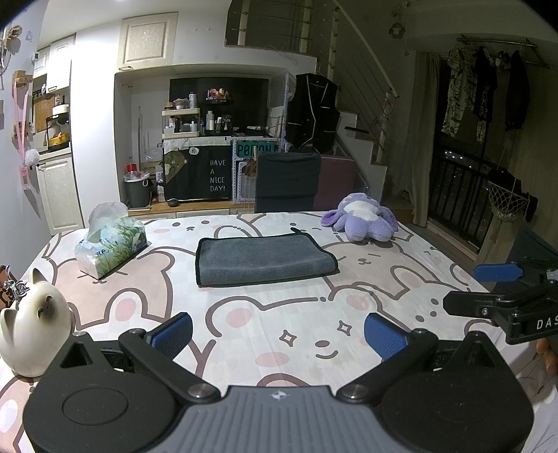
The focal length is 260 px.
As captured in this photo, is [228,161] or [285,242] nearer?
[285,242]

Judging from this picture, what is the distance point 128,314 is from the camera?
0.405 metres

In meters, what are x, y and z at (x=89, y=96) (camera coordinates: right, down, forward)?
(-1.534, -1.286, 1.405)

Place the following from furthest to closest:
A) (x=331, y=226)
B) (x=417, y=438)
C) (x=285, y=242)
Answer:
(x=331, y=226) > (x=285, y=242) > (x=417, y=438)

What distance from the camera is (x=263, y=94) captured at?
2.225m

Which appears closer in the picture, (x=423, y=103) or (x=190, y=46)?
(x=190, y=46)

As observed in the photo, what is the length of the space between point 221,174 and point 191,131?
472mm

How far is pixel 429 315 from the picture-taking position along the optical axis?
1.507 feet

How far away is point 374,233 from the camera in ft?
2.240

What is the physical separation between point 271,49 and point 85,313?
218.2 cm

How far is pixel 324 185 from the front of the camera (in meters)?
2.140

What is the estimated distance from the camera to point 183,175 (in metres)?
2.119

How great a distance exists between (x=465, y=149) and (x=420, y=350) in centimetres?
318.3

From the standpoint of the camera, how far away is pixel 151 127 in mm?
2115

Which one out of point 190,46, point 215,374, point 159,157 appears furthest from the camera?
point 159,157

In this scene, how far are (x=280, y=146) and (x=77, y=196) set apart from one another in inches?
75.72

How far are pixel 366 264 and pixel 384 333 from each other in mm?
531

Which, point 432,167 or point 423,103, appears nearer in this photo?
point 423,103

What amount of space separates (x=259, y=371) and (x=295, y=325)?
113 mm

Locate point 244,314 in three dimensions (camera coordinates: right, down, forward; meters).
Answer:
(-0.058, 0.104, 0.442)

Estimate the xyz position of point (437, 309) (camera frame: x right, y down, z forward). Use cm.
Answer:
(34.1, 11.9, 47.6)

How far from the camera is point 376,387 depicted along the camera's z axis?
0.061 m

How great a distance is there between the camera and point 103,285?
1.510 ft
